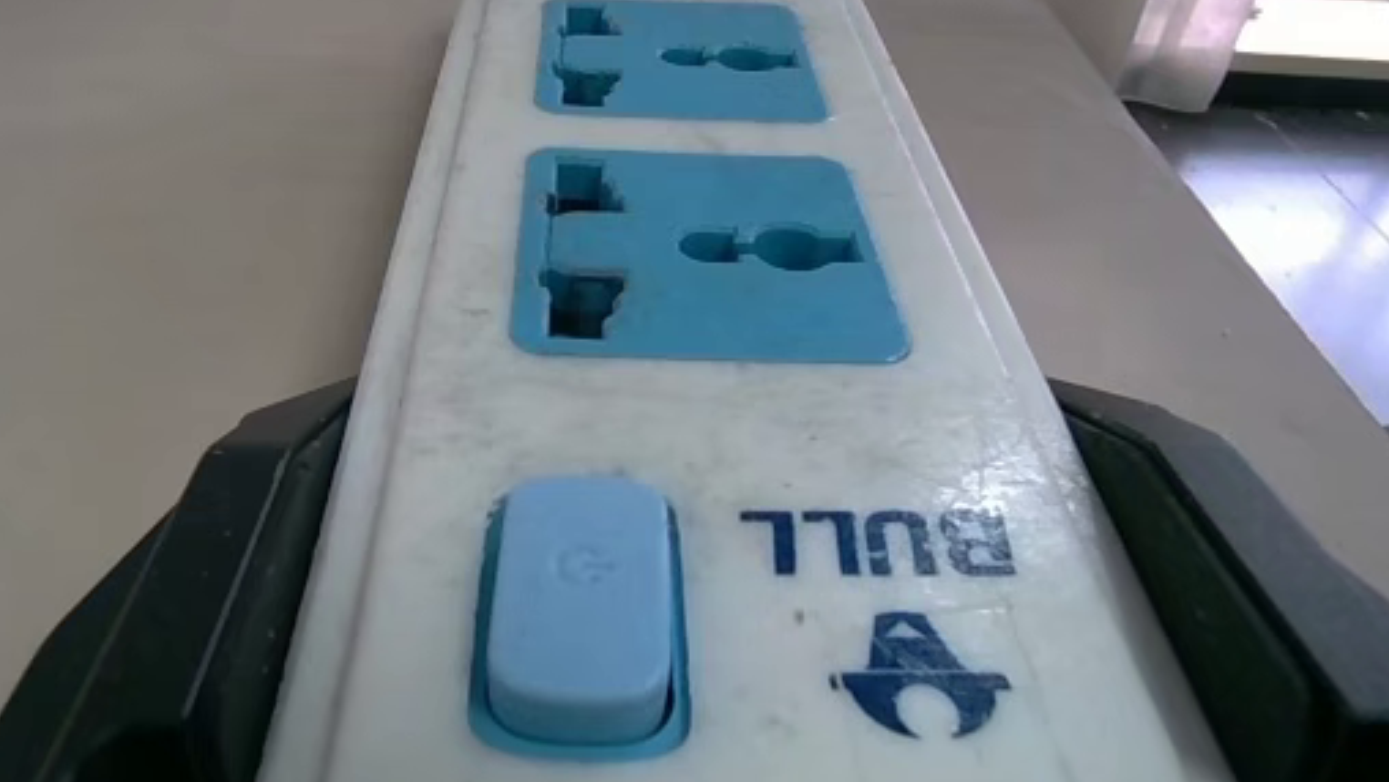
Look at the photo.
1. Width across the switch, please. (in cm) Answer in JSON.
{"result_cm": 1}
2. How long would the switch be if I held it up to a ruler in cm? Answer in JSON.
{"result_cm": 2}
3. How far off is the power strip near (728, 652) from the switch near (583, 611) in cm? Answer in JSON.
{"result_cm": 1}
